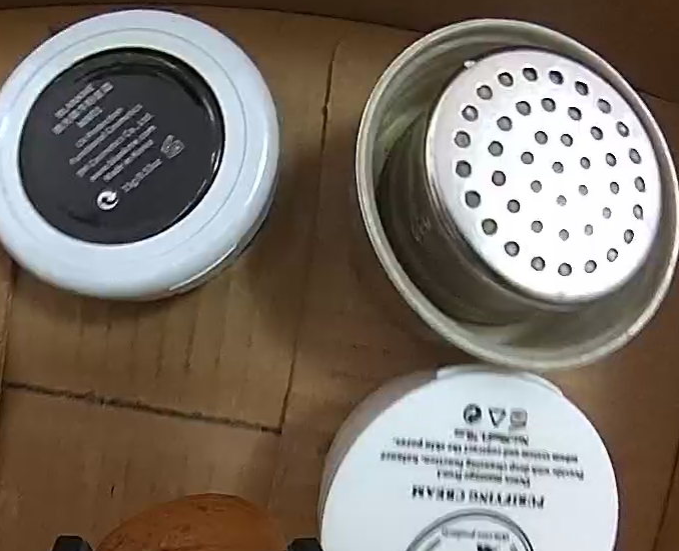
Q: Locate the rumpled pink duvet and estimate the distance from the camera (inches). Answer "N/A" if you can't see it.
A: N/A
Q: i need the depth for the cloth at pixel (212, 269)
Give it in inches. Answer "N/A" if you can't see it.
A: N/A
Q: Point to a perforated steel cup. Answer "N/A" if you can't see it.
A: (527, 192)
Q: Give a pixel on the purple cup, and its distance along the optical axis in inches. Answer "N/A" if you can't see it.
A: N/A
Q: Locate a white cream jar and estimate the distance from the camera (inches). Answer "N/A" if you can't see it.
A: (472, 522), 4.5 inches
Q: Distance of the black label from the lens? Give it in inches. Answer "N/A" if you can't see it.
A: 5.2 inches.
